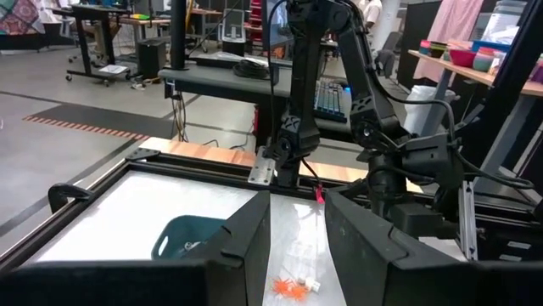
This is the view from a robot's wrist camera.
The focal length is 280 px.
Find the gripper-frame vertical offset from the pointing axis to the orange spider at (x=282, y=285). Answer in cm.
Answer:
Offset is 27.0 centimeters down.
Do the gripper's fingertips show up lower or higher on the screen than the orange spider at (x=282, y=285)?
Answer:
The gripper's fingertips are higher in the image.
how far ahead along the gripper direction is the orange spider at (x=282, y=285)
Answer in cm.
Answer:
22.6 centimeters along the approach axis.
